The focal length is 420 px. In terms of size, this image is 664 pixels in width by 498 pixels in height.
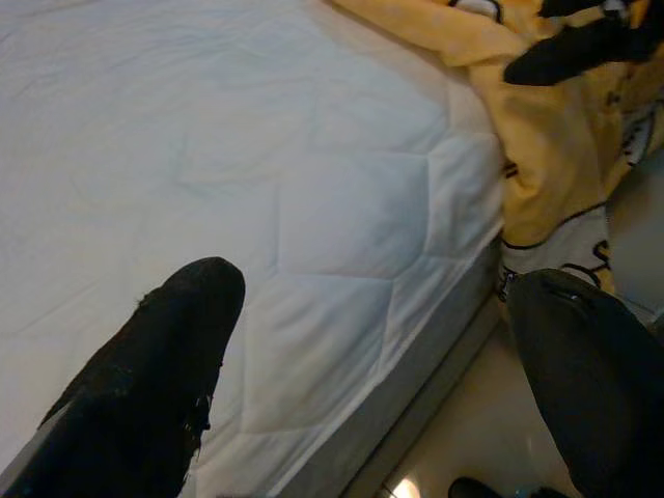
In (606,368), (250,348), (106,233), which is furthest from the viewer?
(106,233)

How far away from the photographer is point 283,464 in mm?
292

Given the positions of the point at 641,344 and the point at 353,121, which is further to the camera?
the point at 353,121

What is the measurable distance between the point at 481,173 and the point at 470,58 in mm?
91

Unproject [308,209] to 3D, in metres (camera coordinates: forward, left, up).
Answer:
(0.316, 0.021, 0.032)

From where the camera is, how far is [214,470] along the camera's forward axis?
27.0 centimetres

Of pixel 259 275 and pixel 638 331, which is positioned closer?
pixel 638 331

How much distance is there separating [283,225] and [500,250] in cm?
23.6

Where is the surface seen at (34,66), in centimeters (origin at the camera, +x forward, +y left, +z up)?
(48.2, 34.5, 21.2)

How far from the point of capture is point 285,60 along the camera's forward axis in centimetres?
39.2

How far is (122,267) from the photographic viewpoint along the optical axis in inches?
12.55

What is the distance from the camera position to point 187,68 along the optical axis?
16.43 inches

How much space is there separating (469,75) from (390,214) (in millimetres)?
141

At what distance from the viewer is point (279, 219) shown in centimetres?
31.5

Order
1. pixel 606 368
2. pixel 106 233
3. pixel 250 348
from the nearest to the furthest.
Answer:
pixel 606 368
pixel 250 348
pixel 106 233

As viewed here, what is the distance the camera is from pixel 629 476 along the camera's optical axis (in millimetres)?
64

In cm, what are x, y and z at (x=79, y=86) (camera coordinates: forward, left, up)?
(44.4, 27.1, 17.4)

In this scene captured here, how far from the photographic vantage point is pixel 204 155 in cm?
35.7

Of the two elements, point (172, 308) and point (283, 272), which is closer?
point (172, 308)

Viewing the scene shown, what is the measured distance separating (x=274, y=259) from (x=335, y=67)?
0.19 meters

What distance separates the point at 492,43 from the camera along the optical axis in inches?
12.73

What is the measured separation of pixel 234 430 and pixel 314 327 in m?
0.08

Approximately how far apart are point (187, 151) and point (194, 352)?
32.2cm
